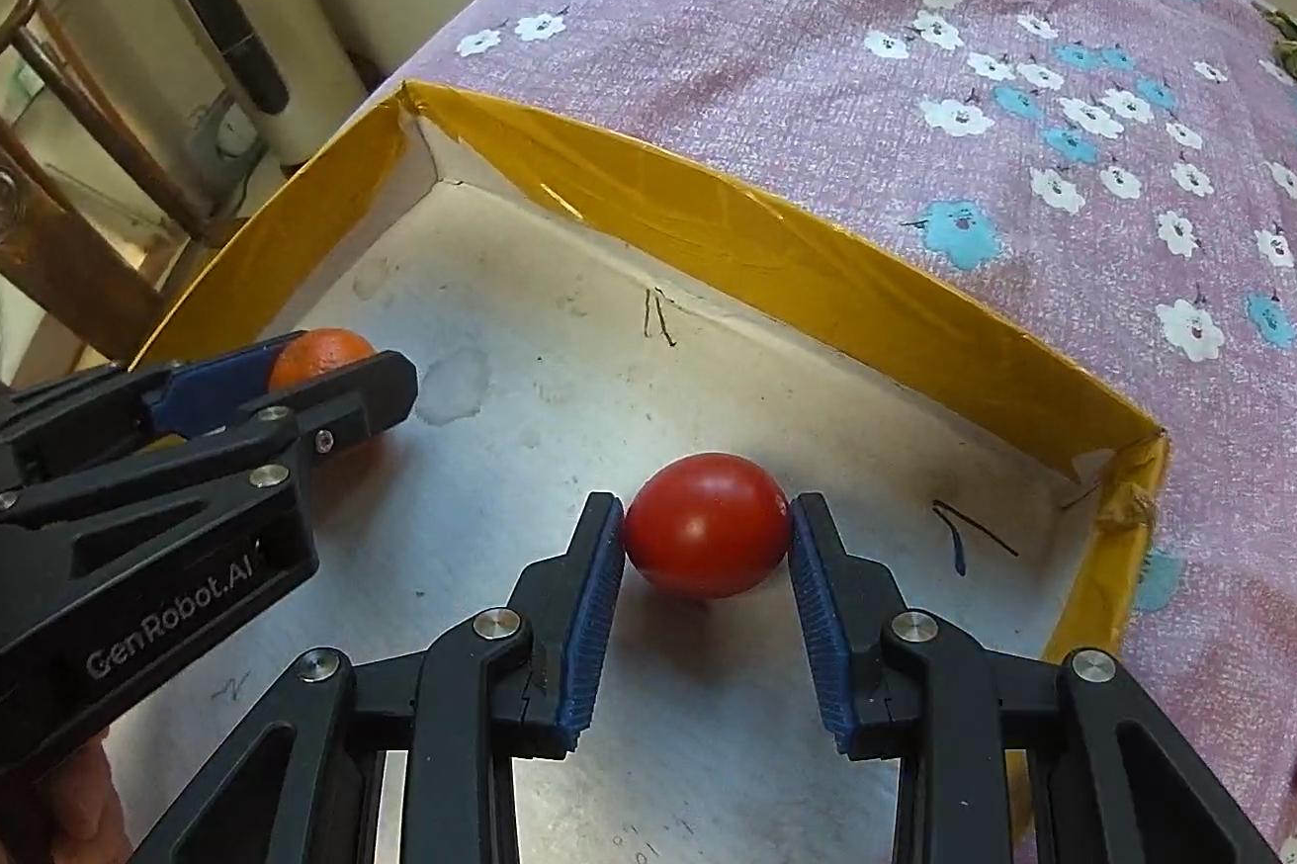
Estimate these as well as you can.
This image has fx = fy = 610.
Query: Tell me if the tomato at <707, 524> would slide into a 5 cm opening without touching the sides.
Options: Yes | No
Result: Yes
